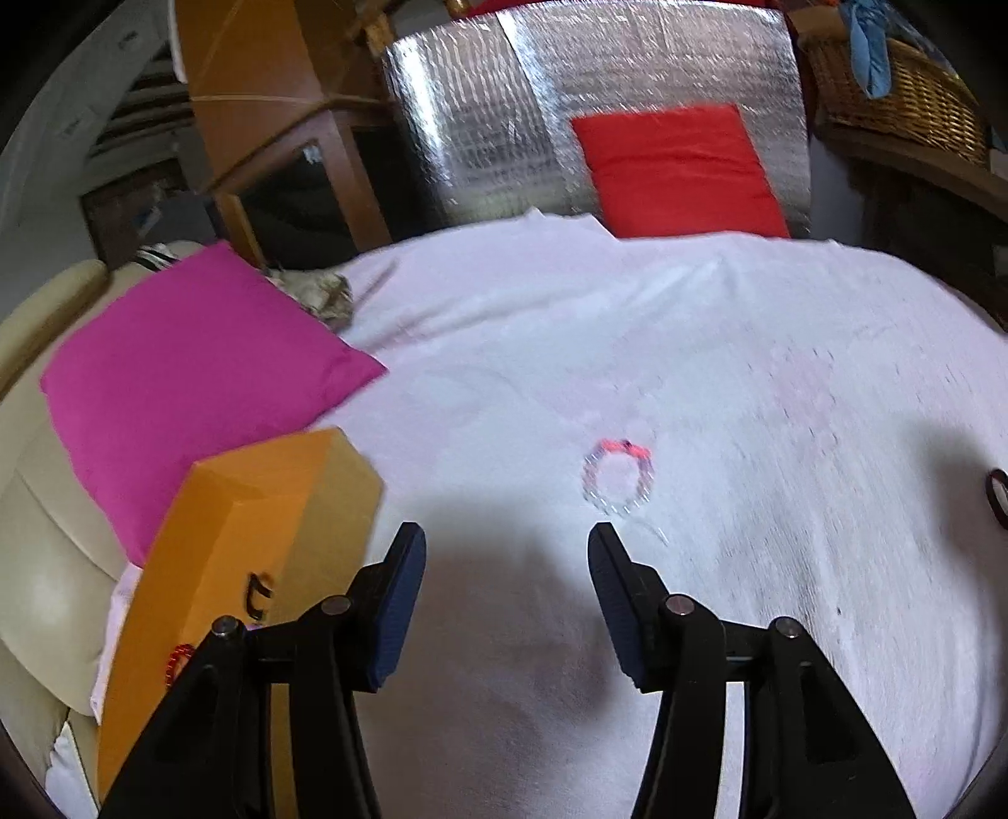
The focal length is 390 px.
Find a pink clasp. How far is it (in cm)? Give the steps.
Position in the image: (619, 473)
Edges: (581, 476), (653, 480)
Size in the image = √((653 − 581)² + (480 − 476)²) = 72 px
Real size ≈ 4.4 cm
Distance from the camera = focal length × real size / size in the image = 390 × 4.4 / 72 = 23.8 cm
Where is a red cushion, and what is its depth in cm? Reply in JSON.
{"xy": [678, 171], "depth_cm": 57.2}
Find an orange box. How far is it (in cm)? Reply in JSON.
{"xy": [252, 555], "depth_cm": 24.8}
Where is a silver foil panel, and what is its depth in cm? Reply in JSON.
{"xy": [504, 120], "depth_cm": 66.5}
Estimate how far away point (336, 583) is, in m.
0.196
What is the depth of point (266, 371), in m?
0.353
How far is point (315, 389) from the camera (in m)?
0.380
